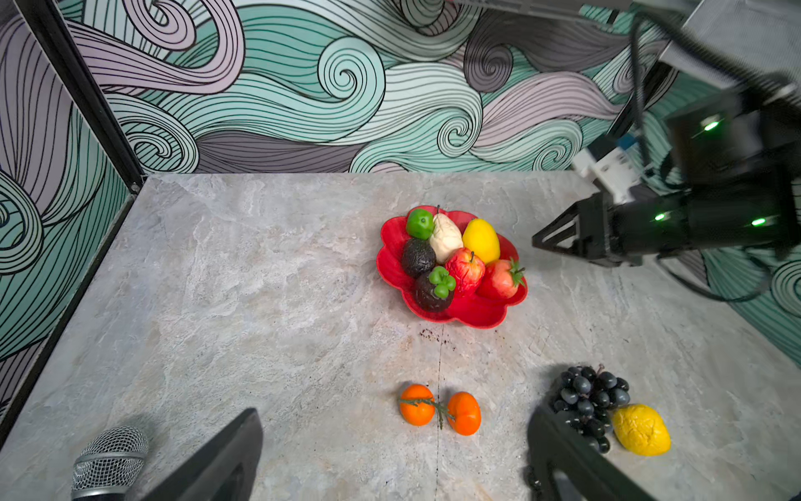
Plotting raw top-origin pixel (x, y) centers on a standard y-up chart, which point sits nearer the chart's bottom, the reddish fruit at (502, 282) or the yellow lemon at (641, 430)? Format: JSON
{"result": "the reddish fruit"}
Scanning upward from the bottom edge of the image, which of the yellow lemon at (641, 430) or the dark avocado at (418, 259) do you hit first? Format: JSON
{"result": "the yellow lemon"}
If this image were projected onto a thin screen and watched from behind the screen, would the yellow lemon at (641, 430) appear to the left or right of the dark avocado at (418, 259)? Format: JSON
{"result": "left"}
To bring the yellow lemon at (641, 430) to the middle of the view, should the image content be dragged left or right? Format: JSON
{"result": "left"}
